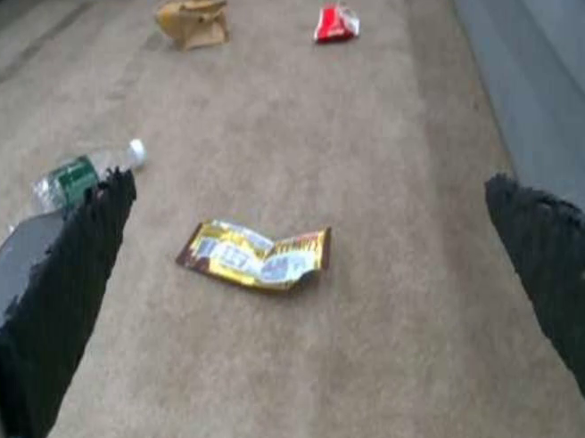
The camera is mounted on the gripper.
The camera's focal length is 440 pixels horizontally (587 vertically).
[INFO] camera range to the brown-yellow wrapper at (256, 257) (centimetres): 57.5
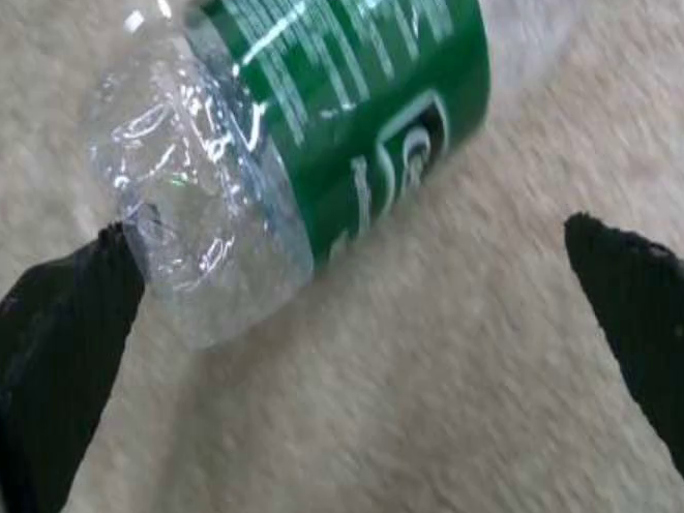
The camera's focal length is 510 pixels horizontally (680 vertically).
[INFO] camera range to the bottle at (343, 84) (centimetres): 11.2
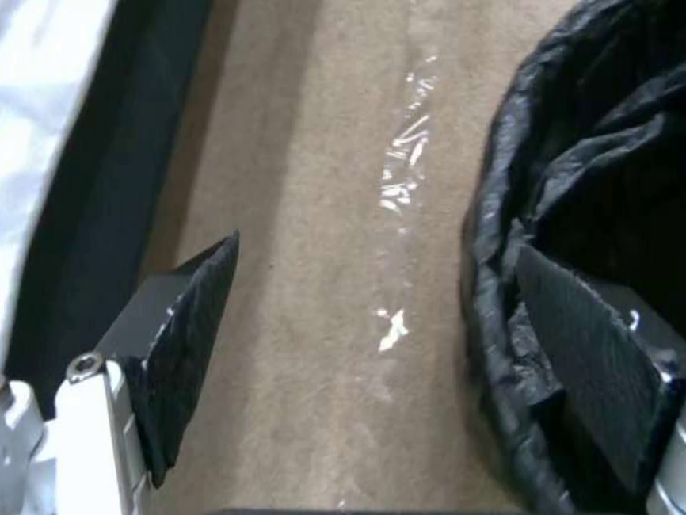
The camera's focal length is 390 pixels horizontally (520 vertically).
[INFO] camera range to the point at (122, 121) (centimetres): 25.2
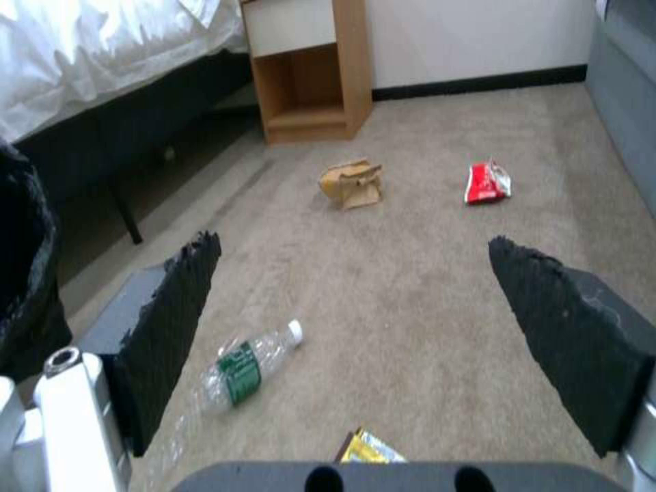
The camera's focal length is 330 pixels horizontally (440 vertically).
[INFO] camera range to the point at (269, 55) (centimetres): 143.6
